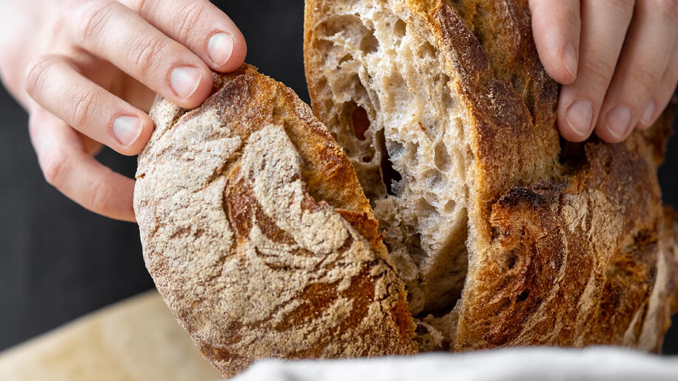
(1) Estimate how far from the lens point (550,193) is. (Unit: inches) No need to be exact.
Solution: 18
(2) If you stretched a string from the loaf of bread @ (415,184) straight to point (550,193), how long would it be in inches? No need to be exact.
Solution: 2
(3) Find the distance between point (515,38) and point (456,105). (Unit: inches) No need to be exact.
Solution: 2
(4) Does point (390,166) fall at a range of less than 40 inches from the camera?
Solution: Yes.
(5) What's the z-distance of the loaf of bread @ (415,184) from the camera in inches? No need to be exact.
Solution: 18
